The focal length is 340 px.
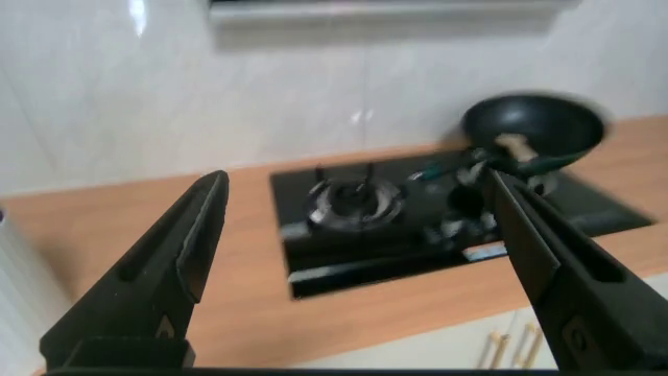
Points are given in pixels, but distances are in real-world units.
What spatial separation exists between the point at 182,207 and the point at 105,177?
2.159 ft

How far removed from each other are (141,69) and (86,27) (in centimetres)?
8.4

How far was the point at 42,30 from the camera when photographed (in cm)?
48.2

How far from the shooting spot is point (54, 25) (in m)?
0.482

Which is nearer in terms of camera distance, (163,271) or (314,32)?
(163,271)

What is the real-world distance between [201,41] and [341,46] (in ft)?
0.742

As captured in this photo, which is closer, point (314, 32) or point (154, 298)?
point (154, 298)

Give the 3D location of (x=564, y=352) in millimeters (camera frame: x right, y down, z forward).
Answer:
(57, 41, 83)

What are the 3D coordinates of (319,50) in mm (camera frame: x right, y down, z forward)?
(-20, -231, 577)

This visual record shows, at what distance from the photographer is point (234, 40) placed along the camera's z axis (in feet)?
1.760

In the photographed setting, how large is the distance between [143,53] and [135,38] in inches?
0.92

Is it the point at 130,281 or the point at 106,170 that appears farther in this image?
the point at 106,170

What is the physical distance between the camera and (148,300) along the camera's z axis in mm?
66

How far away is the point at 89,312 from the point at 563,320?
105 millimetres

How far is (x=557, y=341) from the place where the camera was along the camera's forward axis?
3.35 inches

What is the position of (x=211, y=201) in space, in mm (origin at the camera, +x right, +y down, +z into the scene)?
(-34, 4, 96)

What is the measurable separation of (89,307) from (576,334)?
0.346 ft

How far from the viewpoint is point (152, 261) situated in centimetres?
7.5

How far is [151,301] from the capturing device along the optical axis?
0.067m

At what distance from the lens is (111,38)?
499 millimetres

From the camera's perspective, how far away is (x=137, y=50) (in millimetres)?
514
